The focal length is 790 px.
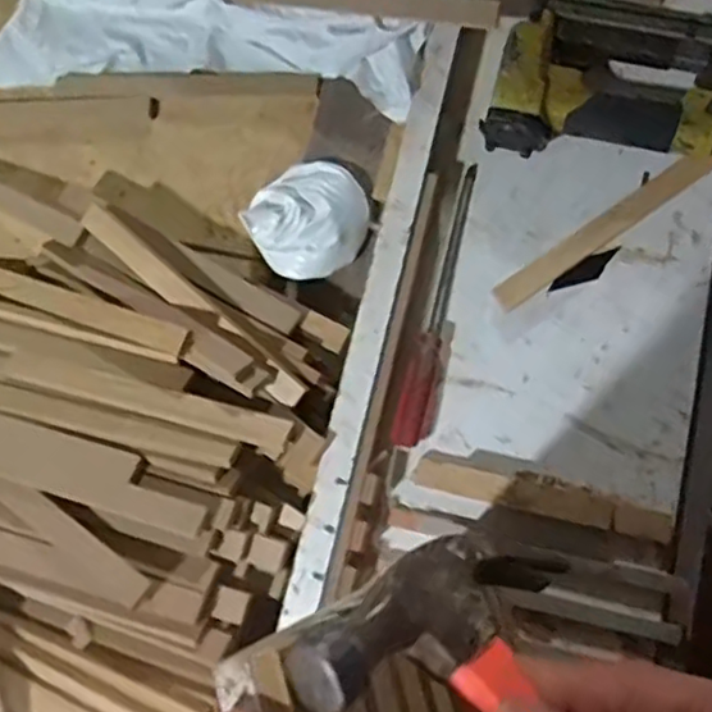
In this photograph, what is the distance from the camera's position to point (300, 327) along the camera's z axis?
60.7 cm

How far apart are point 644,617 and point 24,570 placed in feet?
1.416

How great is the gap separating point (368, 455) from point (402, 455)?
28mm

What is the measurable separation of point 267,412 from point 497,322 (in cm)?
18.4

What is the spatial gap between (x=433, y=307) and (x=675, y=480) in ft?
0.711

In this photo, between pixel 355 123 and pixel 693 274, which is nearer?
pixel 693 274

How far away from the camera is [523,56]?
0.587 metres

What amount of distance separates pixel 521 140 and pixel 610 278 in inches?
4.97

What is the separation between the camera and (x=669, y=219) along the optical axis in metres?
0.587

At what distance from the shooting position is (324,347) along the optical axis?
0.607 meters

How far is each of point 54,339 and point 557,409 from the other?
1.281ft

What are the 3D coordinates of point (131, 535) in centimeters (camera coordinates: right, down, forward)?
(-15.4, 12.4, 57.5)

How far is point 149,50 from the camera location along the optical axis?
71.4cm

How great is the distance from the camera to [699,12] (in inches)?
24.07

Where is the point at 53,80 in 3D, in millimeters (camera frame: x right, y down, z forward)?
(-270, -250, 727)

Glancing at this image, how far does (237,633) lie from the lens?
1.844 ft

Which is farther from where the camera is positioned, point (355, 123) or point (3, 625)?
point (355, 123)

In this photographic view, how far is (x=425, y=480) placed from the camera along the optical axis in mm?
580

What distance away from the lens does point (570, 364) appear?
0.582 metres

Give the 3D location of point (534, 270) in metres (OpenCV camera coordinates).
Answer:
(0.137, -0.065, 0.586)
